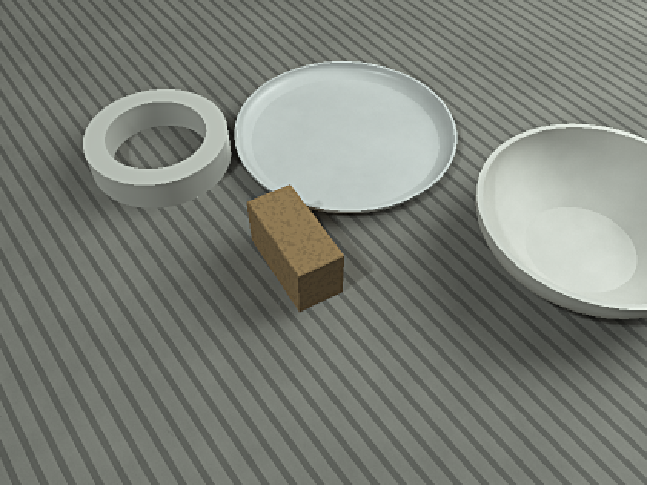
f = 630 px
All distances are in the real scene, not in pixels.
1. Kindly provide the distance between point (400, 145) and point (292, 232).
15.2 cm.
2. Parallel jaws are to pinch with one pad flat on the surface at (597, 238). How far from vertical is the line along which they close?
0°.
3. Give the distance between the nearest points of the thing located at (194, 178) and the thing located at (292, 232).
6.0 cm.
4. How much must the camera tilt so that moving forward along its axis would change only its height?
39°.
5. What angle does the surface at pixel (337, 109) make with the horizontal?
0°.
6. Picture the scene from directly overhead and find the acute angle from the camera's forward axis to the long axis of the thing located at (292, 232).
30°.
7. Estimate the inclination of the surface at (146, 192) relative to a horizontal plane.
88°.
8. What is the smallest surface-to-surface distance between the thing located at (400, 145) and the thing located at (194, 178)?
0.4 cm.
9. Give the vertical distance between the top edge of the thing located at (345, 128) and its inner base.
0.9 cm.
